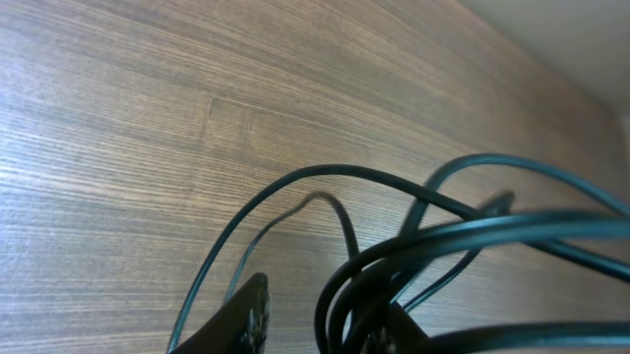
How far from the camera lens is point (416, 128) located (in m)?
0.393

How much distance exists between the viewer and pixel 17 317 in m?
0.188

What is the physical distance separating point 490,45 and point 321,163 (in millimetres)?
400

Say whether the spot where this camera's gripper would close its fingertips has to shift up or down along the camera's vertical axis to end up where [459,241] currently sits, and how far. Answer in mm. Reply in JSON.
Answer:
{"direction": "up", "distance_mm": 19}

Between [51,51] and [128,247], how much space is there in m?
0.145

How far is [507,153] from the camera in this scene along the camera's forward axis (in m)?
0.490

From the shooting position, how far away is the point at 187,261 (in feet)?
0.785

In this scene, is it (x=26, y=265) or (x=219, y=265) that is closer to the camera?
(x=26, y=265)

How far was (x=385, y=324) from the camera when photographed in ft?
0.218

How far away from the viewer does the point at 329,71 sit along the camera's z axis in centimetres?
33.7

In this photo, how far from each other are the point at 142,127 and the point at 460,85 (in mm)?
412

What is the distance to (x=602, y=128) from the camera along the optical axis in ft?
2.318

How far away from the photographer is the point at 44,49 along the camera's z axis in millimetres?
215

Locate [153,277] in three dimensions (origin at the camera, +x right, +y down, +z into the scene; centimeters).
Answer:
(-11.6, 7.1, 22.6)

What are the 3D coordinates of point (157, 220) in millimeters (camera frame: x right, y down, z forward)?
(-116, 31, 233)

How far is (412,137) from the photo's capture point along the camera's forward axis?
15.23 inches

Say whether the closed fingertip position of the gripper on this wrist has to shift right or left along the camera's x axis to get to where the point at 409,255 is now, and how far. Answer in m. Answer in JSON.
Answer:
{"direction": "right", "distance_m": 0.023}

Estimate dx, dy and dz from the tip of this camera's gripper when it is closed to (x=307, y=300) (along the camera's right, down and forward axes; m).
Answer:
(-0.006, 0.075, 0.188)

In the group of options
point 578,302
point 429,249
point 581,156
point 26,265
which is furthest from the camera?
point 581,156

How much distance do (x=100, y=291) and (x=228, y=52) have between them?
211 mm

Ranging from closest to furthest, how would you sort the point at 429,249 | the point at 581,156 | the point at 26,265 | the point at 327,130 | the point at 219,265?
the point at 429,249, the point at 26,265, the point at 219,265, the point at 327,130, the point at 581,156

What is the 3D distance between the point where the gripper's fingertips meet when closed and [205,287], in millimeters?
176

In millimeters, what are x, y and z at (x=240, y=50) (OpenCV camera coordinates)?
(-68, -116, 289)

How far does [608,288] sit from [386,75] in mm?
608

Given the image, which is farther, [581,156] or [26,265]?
[581,156]

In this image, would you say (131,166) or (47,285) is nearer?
(47,285)

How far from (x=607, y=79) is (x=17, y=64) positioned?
92.6 centimetres
